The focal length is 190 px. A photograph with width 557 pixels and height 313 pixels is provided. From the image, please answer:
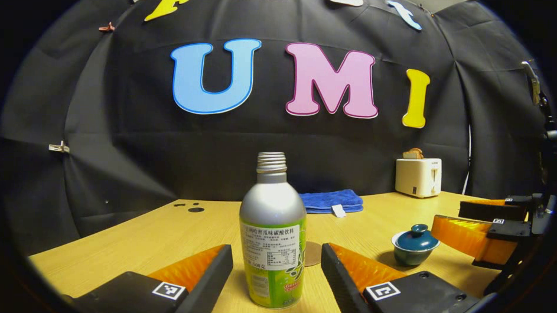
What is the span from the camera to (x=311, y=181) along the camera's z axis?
664 millimetres

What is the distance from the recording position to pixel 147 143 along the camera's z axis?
577 mm

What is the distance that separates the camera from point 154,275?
0.249 ft

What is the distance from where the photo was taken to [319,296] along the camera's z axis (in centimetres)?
17.8

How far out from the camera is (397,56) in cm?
61.0

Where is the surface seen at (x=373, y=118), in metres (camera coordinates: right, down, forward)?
(0.366, -0.166, 0.654)

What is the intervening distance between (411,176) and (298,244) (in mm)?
698

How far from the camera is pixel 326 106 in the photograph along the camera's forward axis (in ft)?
2.048

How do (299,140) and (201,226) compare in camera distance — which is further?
(299,140)

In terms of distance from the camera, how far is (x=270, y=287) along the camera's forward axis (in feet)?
0.488

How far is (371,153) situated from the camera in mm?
676

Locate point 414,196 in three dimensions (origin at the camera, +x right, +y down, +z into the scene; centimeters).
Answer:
(55.1, 18.4, 60.6)

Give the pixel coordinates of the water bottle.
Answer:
[272, 234]

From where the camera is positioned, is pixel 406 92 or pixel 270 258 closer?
pixel 270 258

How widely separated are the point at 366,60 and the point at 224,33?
1.873 ft

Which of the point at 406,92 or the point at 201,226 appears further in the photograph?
the point at 406,92

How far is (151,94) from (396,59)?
3.358 feet

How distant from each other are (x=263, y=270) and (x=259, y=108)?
21.66 inches
